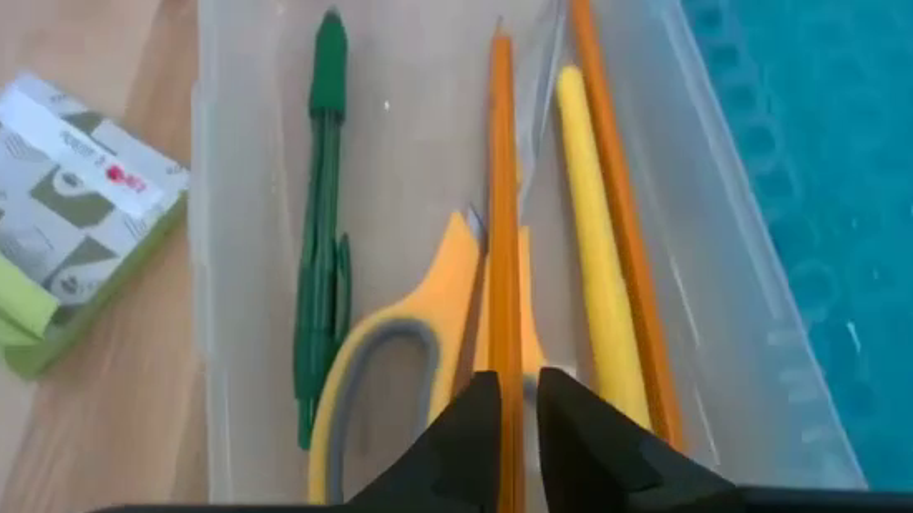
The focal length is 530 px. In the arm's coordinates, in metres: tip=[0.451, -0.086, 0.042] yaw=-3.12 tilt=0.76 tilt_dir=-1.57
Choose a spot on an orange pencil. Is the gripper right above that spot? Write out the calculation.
Orange pencil: at (631, 248)
Where the gripper would land: (497, 429)
Error right in the image ≈ 0.040 m
Error up in the image ≈ 0.052 m
Image right, in the arm's axes = (cos(yaw), sin(yaw)) = (cos(-3.12), sin(-3.12)) = (-1.000, -0.022)
Image up, in the arm's axes = (-sin(yaw), cos(yaw)) = (0.022, -1.000)
Move = error right × image right + error up × image up = 0.040 × (-1.000, -0.022) + 0.052 × (0.022, -1.000) = (-0.039, -0.053) m
Target = tip + move = (0.451, -0.086) + (-0.039, -0.053) = (0.412, -0.139) m
Length of the move = √((-0.039)² + (-0.053)²) = 0.066 m
Lined up (within 0.02 m)? 0.066 ≥ 0.02, so no
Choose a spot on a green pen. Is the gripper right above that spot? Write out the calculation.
Green pen: at (321, 326)
Where the gripper would land: (497, 429)
Error right in the image ≈ -0.049 m
Error up in the image ≈ 0.027 m
Image right, in the arm's axes = (cos(yaw), sin(yaw)) = (cos(-3.12), sin(-3.12)) = (-1.000, -0.022)
Image up, in the arm's axes = (-sin(yaw), cos(yaw)) = (0.022, -1.000)
Move = error right × image right + error up × image up = -0.049 × (-1.000, -0.022) + 0.027 × (0.022, -1.000) = (0.050, -0.026) m
Target = tip + move = (0.451, -0.086) + (0.050, -0.026) = (0.501, -0.112) m
Length of the move = √(0.050² + (-0.026)²) = 0.056 m
Lined up (within 0.02 m)? 0.056 ≥ 0.02, so no
